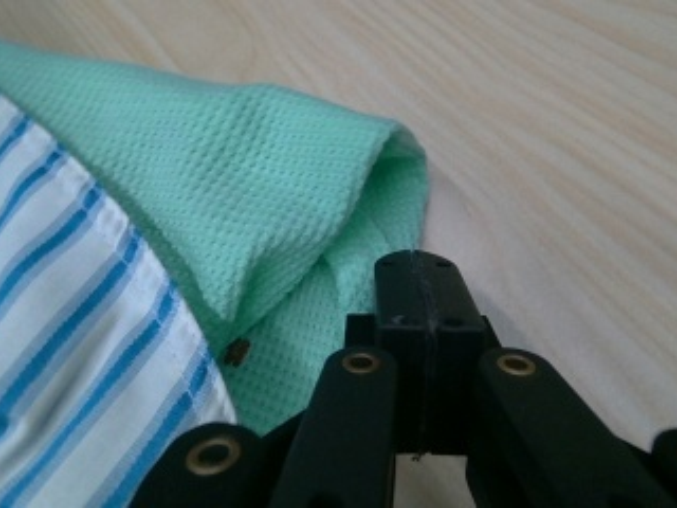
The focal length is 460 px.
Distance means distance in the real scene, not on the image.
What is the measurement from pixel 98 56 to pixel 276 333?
12.9 centimetres

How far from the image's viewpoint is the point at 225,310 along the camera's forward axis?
94mm

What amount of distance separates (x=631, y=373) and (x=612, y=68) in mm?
93

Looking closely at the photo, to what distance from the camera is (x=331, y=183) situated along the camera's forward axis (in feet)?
0.318

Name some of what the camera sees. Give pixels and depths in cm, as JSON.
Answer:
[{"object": "green cloth", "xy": [235, 200], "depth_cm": 11.0}]

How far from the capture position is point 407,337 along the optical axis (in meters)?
0.075

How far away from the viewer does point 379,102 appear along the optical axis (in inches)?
5.55

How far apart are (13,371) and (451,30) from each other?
0.151 metres

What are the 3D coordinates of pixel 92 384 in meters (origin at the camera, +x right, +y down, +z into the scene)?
(-0.049, 0.026, 0.093)

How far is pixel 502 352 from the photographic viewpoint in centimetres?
7.2

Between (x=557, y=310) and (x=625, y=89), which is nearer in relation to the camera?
(x=557, y=310)

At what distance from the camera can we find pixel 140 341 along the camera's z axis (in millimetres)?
94

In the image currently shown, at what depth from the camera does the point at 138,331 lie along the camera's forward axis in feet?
0.311

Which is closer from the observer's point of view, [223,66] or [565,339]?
[565,339]

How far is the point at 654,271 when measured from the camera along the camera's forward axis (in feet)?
0.361

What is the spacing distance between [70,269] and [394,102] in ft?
0.321

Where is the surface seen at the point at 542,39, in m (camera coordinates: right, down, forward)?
(0.066, -0.069, 0.144)

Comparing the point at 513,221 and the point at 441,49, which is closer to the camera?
the point at 513,221
